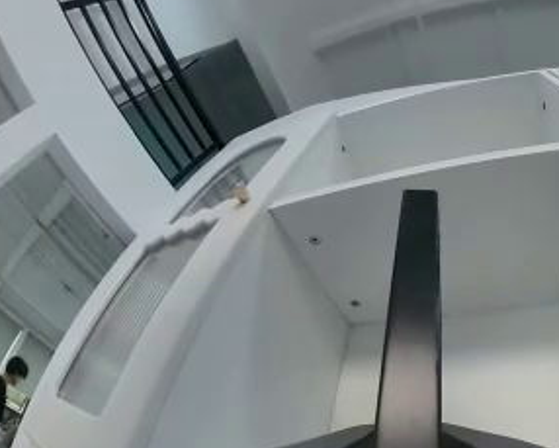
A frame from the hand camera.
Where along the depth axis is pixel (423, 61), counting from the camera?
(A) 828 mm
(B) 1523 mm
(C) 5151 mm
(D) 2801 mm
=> D
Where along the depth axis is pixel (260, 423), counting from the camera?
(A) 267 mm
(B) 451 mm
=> A
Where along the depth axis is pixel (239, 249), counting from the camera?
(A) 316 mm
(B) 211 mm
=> A
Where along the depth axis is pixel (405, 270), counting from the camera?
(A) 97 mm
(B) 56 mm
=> A
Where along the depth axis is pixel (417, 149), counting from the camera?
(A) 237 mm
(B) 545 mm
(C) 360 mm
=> B
